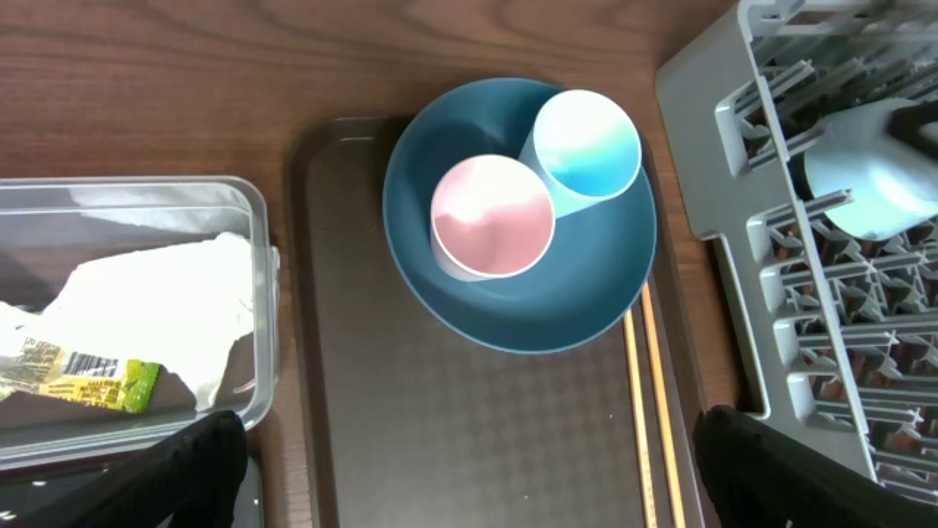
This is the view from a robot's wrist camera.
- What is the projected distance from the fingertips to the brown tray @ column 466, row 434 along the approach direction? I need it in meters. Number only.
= 0.184
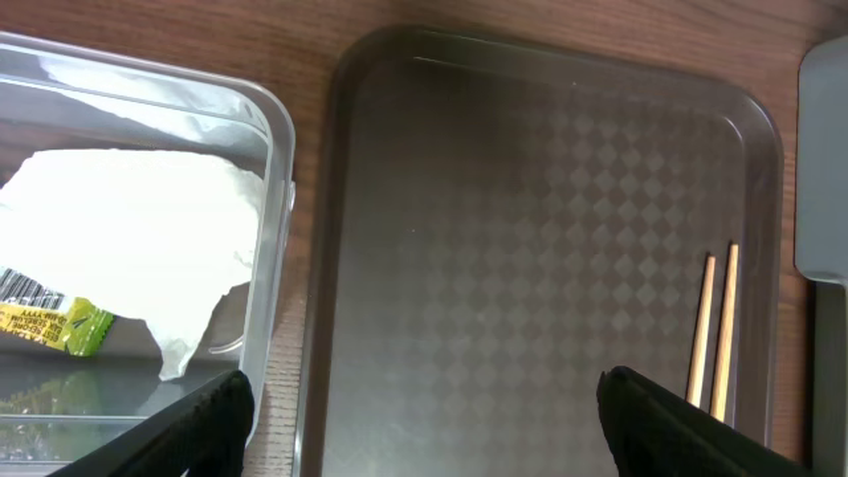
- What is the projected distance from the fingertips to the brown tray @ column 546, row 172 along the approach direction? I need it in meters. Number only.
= 0.187
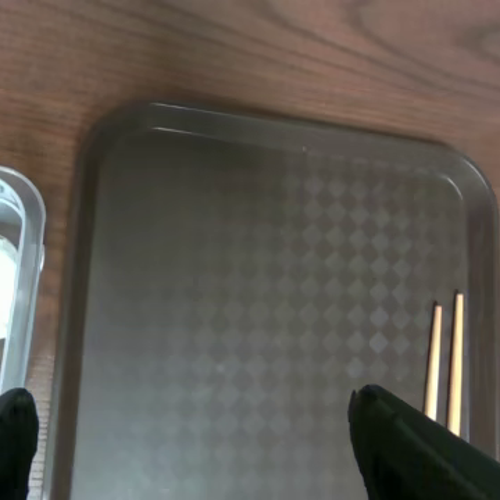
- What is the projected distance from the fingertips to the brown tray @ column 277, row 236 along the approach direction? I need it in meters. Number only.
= 0.202
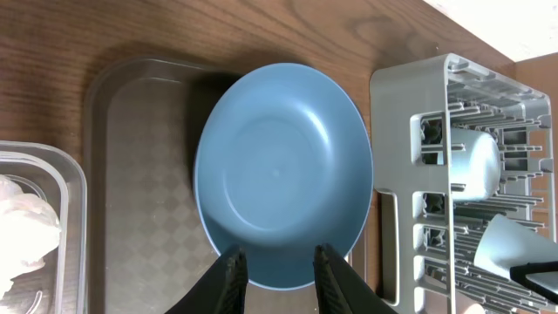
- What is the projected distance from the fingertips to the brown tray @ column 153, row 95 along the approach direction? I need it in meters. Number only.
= 0.157
